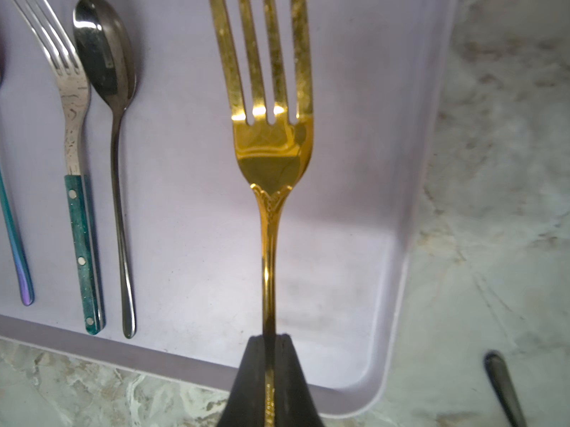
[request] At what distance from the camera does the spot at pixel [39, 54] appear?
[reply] 153 millimeters
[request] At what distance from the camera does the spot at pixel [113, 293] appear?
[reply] 178 millimeters
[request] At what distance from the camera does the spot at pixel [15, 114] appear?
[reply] 162 millimeters
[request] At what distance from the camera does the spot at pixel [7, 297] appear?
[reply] 192 millimeters
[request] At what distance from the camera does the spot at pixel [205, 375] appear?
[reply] 174 millimeters
